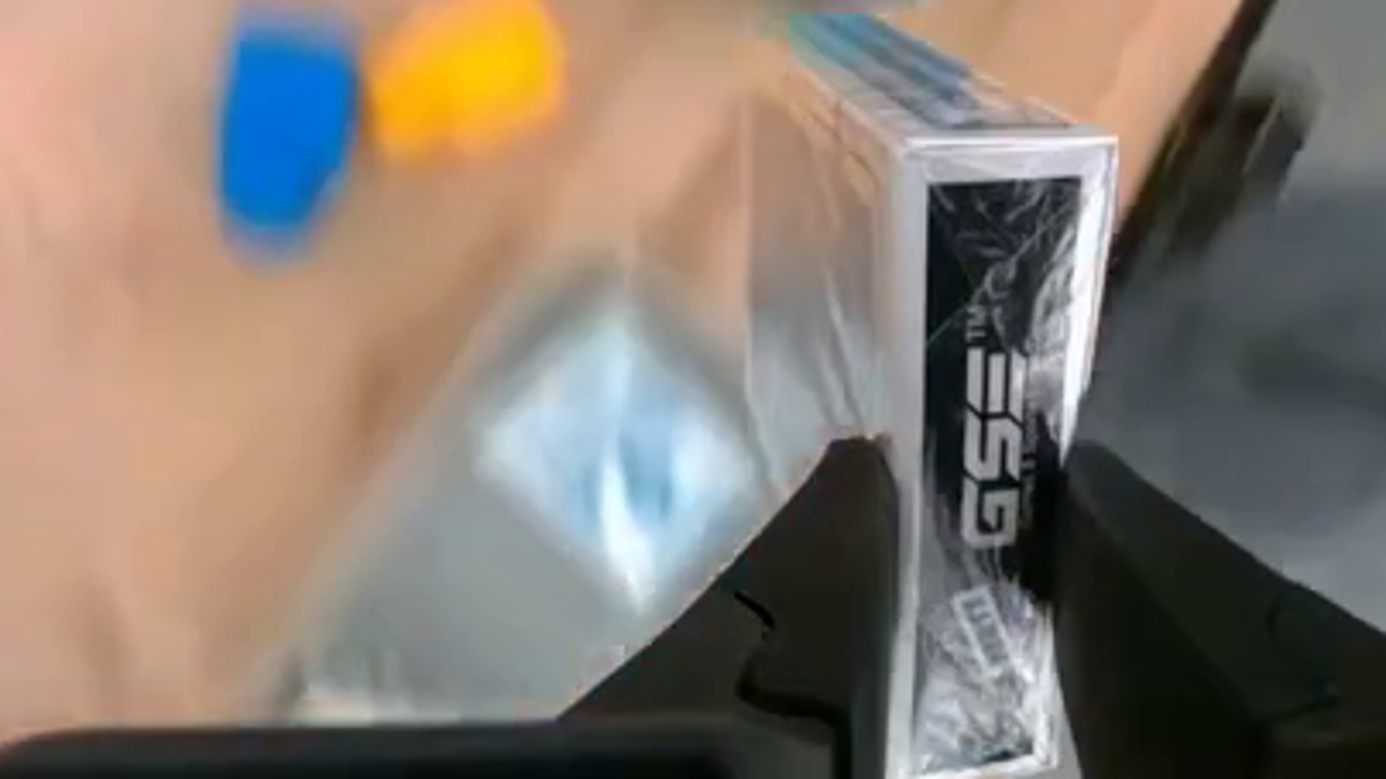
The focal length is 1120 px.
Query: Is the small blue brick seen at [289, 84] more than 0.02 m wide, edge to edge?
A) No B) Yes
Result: B)
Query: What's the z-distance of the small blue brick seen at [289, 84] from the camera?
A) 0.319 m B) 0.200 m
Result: A)
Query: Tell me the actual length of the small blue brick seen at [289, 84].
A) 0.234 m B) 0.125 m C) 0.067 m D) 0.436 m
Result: C)
